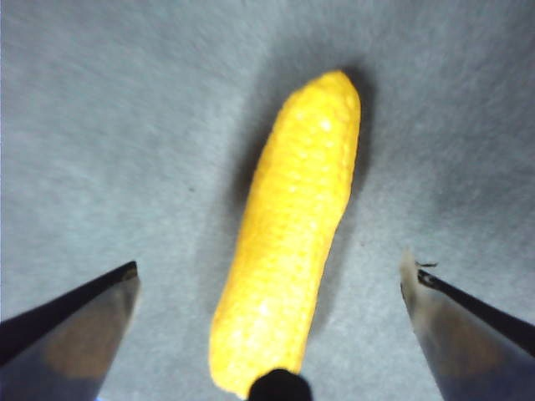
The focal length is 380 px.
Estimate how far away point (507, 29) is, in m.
0.145
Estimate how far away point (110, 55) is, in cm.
16.7
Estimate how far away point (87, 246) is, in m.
0.187
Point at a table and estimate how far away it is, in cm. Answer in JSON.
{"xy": [100, 126], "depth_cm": 17.4}
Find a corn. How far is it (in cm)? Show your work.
Position in the image: (288, 242)
Edges: (242, 220), (330, 245)
Apparent span = sqrt((330 - 242)^2 + (245 - 220)^2) = 91 px
Real span: about 3.6 cm
Distance = focal length * real span / apparent span = 380 * 3.6 / 91 = 15.0 cm
